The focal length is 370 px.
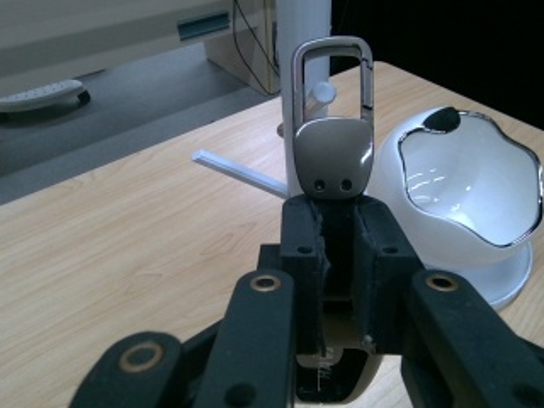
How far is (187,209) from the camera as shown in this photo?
384 mm

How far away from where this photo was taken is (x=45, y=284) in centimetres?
32.8

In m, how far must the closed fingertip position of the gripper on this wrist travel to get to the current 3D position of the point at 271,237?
0.24

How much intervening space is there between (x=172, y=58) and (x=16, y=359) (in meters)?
2.10

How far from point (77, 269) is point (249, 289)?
31.8cm

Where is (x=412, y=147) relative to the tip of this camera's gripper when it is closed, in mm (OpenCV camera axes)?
(100, -55, 188)

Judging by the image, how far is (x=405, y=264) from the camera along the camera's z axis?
77 millimetres

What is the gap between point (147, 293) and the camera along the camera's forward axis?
12.39 inches

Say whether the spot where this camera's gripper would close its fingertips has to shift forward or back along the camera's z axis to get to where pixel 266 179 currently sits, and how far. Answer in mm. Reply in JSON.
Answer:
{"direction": "forward", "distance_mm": 76}

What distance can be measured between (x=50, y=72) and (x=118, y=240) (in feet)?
3.78

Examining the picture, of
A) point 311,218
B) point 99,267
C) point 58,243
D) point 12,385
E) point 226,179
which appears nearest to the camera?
point 311,218

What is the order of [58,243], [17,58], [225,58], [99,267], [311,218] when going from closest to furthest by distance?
[311,218] → [99,267] → [58,243] → [17,58] → [225,58]

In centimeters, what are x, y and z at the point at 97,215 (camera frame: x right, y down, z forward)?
(-17.7, 1.1, 38.6)

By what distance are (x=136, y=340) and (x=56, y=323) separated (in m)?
0.29

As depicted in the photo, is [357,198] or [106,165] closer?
[357,198]

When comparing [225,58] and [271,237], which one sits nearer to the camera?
[271,237]

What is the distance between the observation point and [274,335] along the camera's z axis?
0.194ft

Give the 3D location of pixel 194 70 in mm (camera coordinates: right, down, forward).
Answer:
(-411, -714, 1998)

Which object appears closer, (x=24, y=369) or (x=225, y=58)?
(x=24, y=369)

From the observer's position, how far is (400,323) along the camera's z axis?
0.260ft

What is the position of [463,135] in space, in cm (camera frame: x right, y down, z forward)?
(16.7, -6.0, 31.1)

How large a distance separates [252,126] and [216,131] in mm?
47

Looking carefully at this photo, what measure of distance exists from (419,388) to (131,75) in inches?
86.32

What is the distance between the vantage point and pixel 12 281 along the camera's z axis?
331 mm

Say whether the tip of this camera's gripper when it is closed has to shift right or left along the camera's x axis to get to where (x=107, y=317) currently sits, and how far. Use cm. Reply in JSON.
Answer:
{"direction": "left", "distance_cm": 14.7}

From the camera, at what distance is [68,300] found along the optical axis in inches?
12.40

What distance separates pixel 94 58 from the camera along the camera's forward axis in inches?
50.70
